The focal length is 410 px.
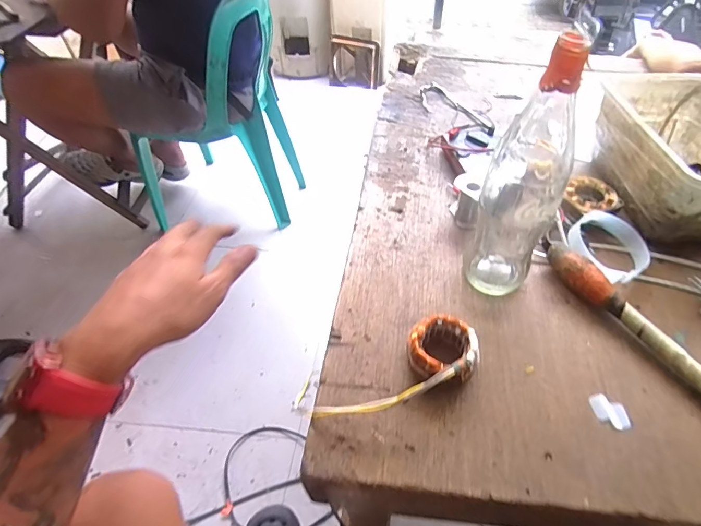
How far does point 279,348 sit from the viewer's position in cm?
119.8

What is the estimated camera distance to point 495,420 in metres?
0.393

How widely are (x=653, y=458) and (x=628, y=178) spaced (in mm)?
382

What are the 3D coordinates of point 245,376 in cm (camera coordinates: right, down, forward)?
(-28.6, 31.5, 116.2)

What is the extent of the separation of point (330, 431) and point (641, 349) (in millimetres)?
357

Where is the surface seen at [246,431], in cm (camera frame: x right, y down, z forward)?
(-25.7, 42.5, 105.7)

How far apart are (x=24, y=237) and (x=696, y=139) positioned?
1.984m

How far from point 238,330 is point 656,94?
114.8 cm

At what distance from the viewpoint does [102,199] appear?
4.942 feet

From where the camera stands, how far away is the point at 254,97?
3.991 ft

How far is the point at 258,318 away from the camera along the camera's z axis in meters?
1.272

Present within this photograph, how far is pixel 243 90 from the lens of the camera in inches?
45.98

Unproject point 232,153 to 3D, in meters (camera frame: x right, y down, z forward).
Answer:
(-0.511, -0.484, 1.853)

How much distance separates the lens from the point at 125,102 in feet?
3.678

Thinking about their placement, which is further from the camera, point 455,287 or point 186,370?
point 186,370

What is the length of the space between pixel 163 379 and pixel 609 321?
1103 millimetres

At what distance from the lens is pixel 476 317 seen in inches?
18.61

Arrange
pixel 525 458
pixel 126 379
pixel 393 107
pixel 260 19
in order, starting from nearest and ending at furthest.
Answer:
1. pixel 126 379
2. pixel 525 458
3. pixel 393 107
4. pixel 260 19

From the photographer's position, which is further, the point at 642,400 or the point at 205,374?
the point at 205,374

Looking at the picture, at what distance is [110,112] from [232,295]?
0.614m

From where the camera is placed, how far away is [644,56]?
37.08 inches

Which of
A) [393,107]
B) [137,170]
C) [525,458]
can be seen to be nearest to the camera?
[525,458]
